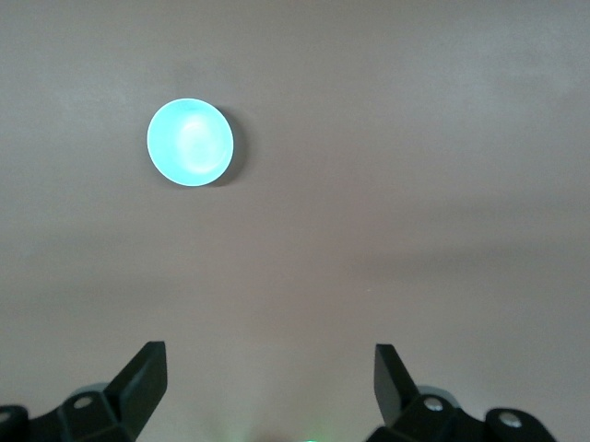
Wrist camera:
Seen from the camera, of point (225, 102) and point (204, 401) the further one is point (204, 401).
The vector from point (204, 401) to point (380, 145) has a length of 53.7 cm.
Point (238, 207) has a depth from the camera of 55.7 cm.
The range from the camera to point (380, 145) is 53.4 cm.
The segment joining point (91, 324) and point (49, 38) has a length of 44.8 cm.
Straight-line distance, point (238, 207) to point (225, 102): 15.7 cm.
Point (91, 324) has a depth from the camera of 60.4 cm.
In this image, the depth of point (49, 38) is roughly 50.1 cm.
